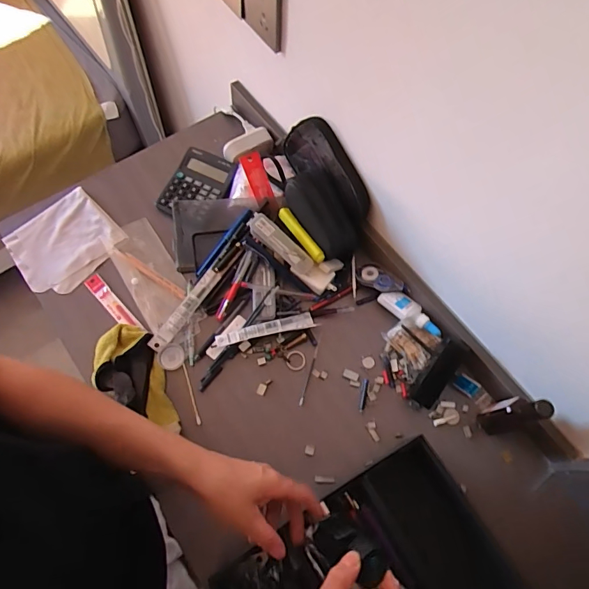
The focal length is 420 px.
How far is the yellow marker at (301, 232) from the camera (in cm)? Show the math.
Edge pixels: (280, 209), (323, 262)
True size across the line of sight ≈ 11.1 cm
Apparent size = √((323 − 280)² + (262 − 209)²) = 68 px
Distance = focal length × true size ÷ apparent size = 420 × 11.1 ÷ 68 = 68.6 cm
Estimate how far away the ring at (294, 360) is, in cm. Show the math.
Edge pixels: (295, 349), (295, 371)
True size across the line of sight ≈ 3.4 cm
Apparent size = 371 − 349 = 22 px
Distance = focal length × true size ÷ apparent size = 420 × 3.4 ÷ 22 = 64.9 cm
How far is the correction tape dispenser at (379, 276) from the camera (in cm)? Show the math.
Edge pixels: (356, 270), (408, 291)
True size across the line of sight ≈ 9.2 cm
Apparent size = √((408 − 356)² + (291 − 270)²) = 56 px
Distance = focal length × true size ÷ apparent size = 420 × 9.2 ÷ 56 = 69.0 cm
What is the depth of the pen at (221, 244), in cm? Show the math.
Edge pixels: (252, 211), (196, 277)
True size across the line of sight ≈ 14.4 cm
Apparent size = √((252 − 196)² + (277 − 211)²) = 87 px
Distance = focal length × true size ÷ apparent size = 420 × 14.4 ÷ 87 = 69.5 cm
